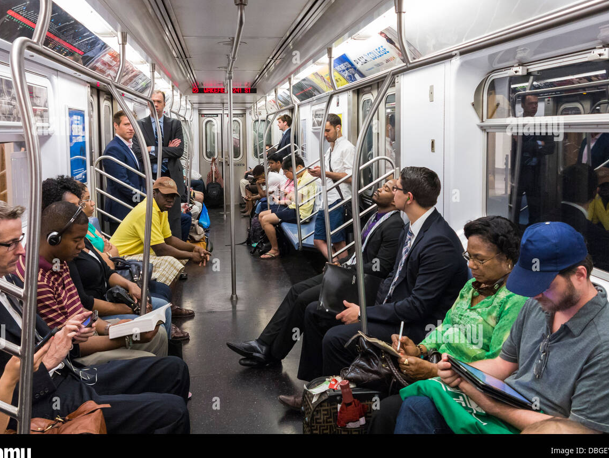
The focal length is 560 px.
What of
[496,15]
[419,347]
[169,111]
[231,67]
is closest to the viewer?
[419,347]

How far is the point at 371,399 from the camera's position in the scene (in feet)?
8.43

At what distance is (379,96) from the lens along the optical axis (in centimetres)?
279

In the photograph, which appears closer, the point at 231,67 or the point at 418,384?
the point at 418,384

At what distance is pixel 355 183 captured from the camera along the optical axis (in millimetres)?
2759

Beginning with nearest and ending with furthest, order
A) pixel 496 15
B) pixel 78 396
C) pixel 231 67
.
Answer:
1. pixel 78 396
2. pixel 496 15
3. pixel 231 67

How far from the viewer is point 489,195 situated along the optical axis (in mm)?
4090

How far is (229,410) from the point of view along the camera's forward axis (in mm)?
3205

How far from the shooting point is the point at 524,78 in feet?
11.4

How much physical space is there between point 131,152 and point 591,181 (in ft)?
14.9

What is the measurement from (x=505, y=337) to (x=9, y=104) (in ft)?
12.1

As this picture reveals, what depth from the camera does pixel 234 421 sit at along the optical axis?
3077 millimetres

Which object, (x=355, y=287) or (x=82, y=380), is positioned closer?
(x=82, y=380)

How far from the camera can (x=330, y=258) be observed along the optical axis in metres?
3.87

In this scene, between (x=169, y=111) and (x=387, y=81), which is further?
(x=169, y=111)

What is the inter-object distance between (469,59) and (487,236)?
1770 millimetres

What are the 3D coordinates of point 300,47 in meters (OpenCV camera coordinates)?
(-0.04, -1.71, 5.25)

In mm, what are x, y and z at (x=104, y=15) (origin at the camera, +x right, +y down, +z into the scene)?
(-1219, -1306, 3381)

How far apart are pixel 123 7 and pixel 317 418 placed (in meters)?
2.63

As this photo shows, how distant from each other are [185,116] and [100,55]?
20.4ft

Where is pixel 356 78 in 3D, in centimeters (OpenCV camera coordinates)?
(61, -180, 664)

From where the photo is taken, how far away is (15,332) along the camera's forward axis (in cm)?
203

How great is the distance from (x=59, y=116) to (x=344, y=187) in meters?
3.06
